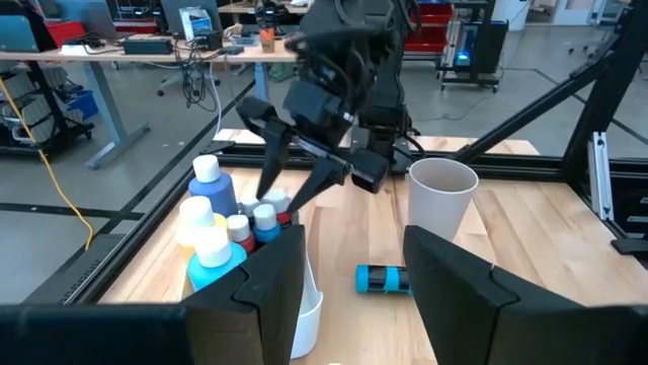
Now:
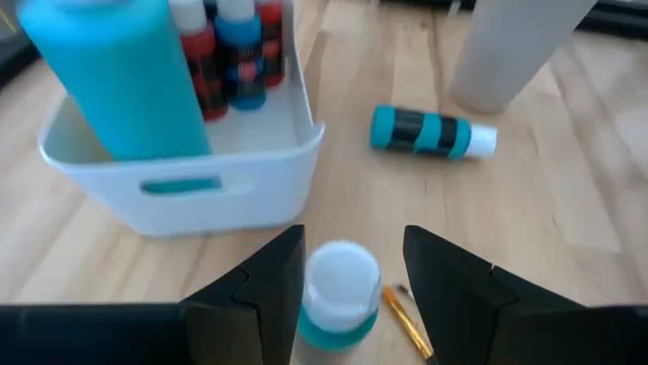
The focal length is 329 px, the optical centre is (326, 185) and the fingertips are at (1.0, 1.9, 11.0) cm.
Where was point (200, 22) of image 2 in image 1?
[247, 234]
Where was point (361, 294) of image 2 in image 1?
out of view
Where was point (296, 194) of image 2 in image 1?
[309, 338]
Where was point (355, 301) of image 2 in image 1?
out of view
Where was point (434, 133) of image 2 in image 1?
[395, 281]
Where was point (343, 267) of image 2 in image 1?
out of view
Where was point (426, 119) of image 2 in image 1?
[388, 272]
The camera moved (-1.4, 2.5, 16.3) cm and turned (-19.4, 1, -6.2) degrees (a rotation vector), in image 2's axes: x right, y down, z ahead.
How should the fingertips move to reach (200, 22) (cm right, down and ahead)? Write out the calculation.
Same point in image 1: (247, 234)
Lens distortion: small
With the camera's turn undone = (247, 234) rotated by (19.4, -1, 6.2) degrees = (241, 112)
Shift in y = 112 - 22 = 90 px
Pixels from centre = 112 - 185 = -73 px
Depth = (focal length · move down - pixels from centre · move ahead) / shift = (329 · 2.5 - (-73) · 16.3) / 90 = (822.5 - (-1189.9)) / 90 = 2012.4 / 90 = 22.4 cm
Right of the camera = (x - centre x) · depth / focal length = (200 - 326) · 22.4 / 329 = -8.6 cm
Down from the camera = (y - centre y) · depth / focal length = (22 - 185) · 22.4 / 329 = -11.1 cm
From the fingertips = (right, down, depth) - fingertips = (-8.6, -11.1, 22.4) - (1.0, 1.9, 11.0) = (-9.6, -13.0, 11.4) cm
If I closed now, would that point be between the fingertips? no
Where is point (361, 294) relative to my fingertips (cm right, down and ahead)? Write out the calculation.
Same point in image 1: out of view, so can't triangulate
Depth ≈ 11.1 cm
Right of the camera = (x - centre x) · depth / focal length = (361 - 326) · 11.1 / 329 = 1.2 cm
Down from the camera = (y - centre y) · depth / focal length = (294 - 185) · 11.1 / 329 = 3.7 cm
From the fingertips = (right, down, depth) - fingertips = (1.2, 3.7, 11.1) - (1.0, 1.9, 11.0) = (0.2, 1.8, 0.1) cm
If I closed now, would that point be between the fingertips? maybe
